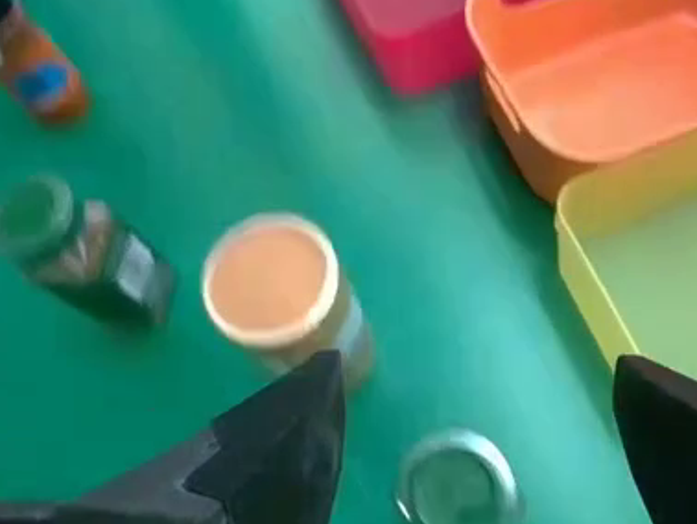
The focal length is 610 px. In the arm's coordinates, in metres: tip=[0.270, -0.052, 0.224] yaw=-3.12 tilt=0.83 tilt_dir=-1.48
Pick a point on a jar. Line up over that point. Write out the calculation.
Jar: at (458, 482)
Going straight down, the gripper lands at: (481, 478)
Error right in the image: about -0.009 m
Error up in the image: about -0.001 m
Image right, in the arm's axes = (cos(yaw), sin(yaw)) = (cos(-3.12), sin(-3.12)) = (-1.000, -0.022)
Image up, in the arm's axes = (-sin(yaw), cos(yaw)) = (0.022, -1.000)
Move = error right * image right + error up * image up = -0.009 * (-1.000, -0.022) + (-0.001) * (0.022, -1.000) = (0.009, 0.001) m
New position = tip + move = (0.270, -0.052) + (0.009, 0.001) = (0.279, -0.051) m
Distance to move = sqrt(0.009^2 + 0.001^2) = 0.009 m
Lined up before moving (within 0.02 m)? 0.009 < 0.02, so yes
